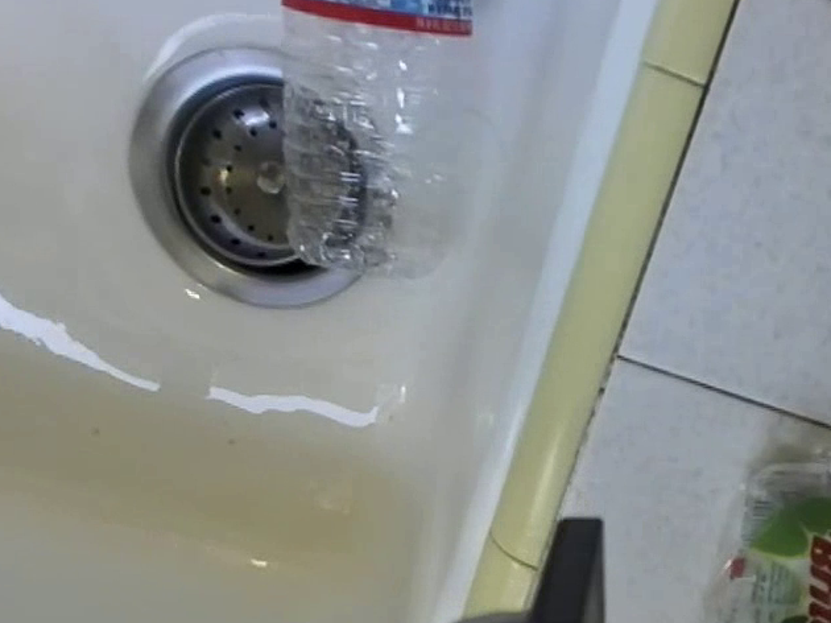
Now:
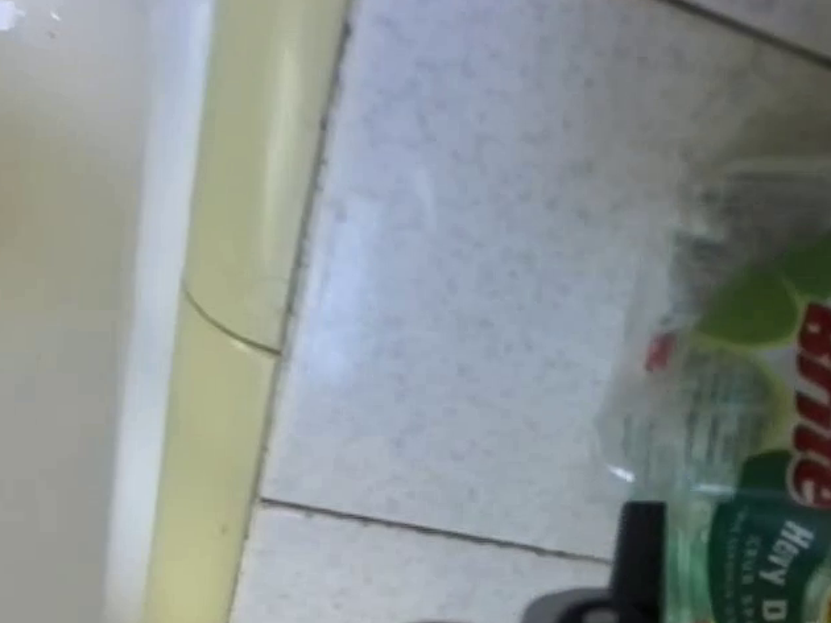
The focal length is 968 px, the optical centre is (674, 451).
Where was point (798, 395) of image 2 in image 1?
[811, 586]
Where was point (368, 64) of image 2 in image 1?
[599, 426]
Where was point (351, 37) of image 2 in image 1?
[594, 416]
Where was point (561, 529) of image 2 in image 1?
out of view
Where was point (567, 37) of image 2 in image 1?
[690, 413]
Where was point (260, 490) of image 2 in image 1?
out of view
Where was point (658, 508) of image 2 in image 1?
on the gripper
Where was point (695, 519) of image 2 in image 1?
out of view
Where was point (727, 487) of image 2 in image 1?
out of view
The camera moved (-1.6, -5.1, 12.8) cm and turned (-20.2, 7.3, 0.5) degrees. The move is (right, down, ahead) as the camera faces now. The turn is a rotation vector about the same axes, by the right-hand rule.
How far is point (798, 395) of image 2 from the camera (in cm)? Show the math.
In image 1: (811, 586)
Lens distortion: small
With the camera's turn undone = (811, 586) rotated by (20.2, -7.3, -0.5) degrees = (686, 240)
Parallax in y = 240 - 395 = -155 px
Pixels from centre = 240 - 451 = -211 px
Depth = (focal length * move down - pixels from centre * move ahead) / parallax = (968 * (-5.1) - (-211) * 12.8) / (-155) = (-4936.8 - (-2700.8)) / (-155) = -2236 / (-155) = 14.4 cm
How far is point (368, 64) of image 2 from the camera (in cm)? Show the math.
In image 1: (599, 426)
Lens distortion: small
With the camera's turn undone = (599, 426) rotated by (20.2, -7.3, -0.5) degrees = (459, 63)
Parallax in x = 459 - 368 = 91 px
Pixels from centre = 459 - 674 = -215 px
Depth = (focal length * move right - pixels from centre * move ahead) / parallax = (968 * (-1.6) - (-215) * 12.8) / 91 = (-1548.8 - (-2752)) / 91 = 1203.2 / 91 = 13.2 cm
